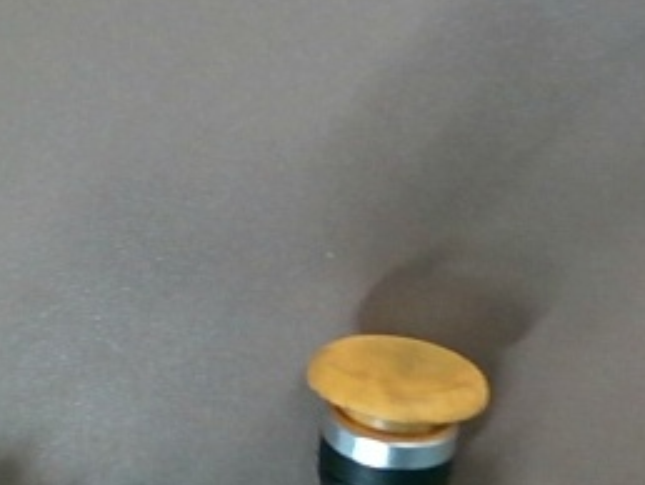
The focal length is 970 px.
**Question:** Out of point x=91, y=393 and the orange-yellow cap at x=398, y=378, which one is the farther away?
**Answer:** Point x=91, y=393

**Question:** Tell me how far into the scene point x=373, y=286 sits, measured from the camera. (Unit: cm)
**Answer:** 22 centimetres

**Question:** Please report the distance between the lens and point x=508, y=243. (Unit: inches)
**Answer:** 8 inches

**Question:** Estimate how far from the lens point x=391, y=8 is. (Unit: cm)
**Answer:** 21 centimetres

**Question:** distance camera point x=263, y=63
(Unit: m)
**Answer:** 0.21 metres

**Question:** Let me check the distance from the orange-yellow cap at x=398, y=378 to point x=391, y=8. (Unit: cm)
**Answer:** 8 centimetres

